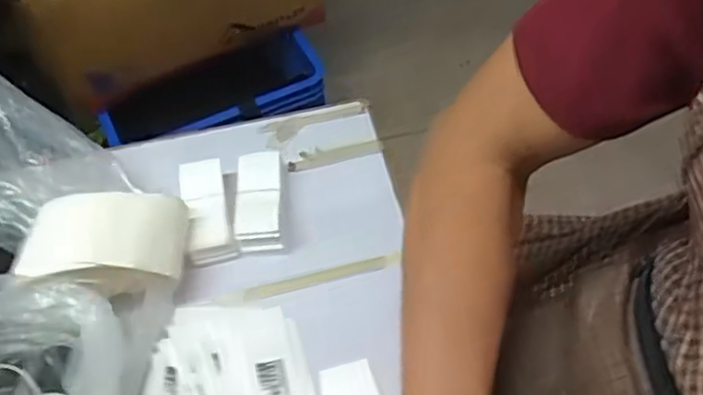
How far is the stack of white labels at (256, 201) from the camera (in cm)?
49.0
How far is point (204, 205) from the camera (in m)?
0.47
